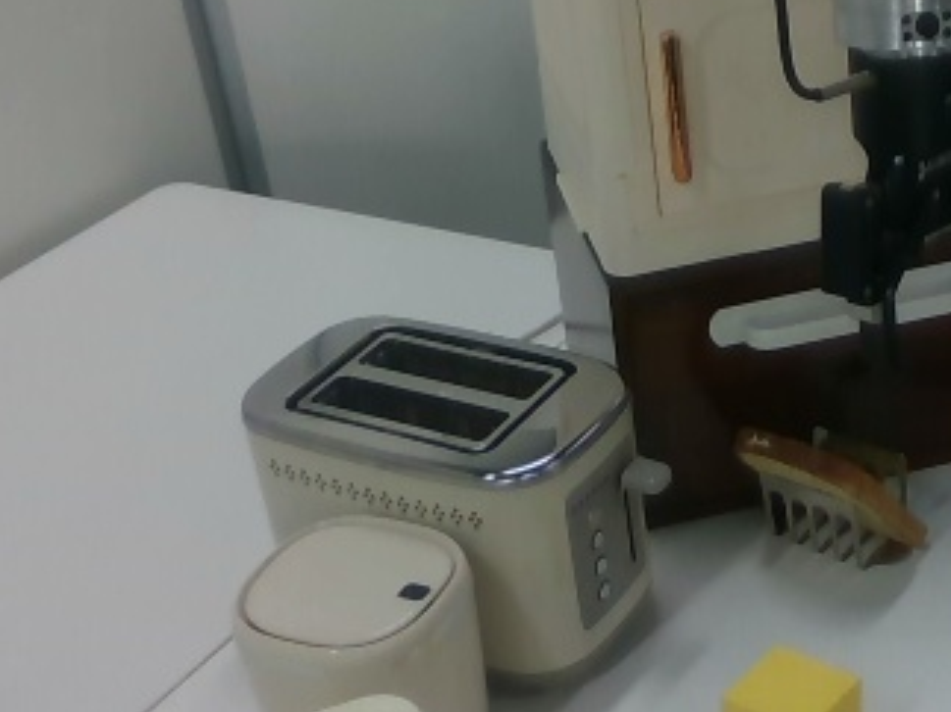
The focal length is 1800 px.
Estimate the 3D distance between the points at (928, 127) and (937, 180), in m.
0.037
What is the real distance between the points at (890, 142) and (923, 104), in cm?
2.7
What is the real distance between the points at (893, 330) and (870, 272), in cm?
4.3
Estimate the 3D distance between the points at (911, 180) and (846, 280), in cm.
6.3
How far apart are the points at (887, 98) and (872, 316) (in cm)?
11.6
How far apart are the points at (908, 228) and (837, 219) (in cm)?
4.1
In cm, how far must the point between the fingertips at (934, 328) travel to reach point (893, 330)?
5.2
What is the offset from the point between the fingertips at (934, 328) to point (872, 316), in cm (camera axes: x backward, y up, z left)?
4.8, 0.4, 4.0
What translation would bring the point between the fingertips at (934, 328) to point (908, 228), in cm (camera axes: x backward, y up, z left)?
5.9, 5.0, 2.2
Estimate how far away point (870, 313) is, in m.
0.959
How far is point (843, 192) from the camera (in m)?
0.922
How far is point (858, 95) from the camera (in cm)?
93.7
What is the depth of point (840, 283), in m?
0.940
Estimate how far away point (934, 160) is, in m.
0.949
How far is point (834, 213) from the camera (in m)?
0.929
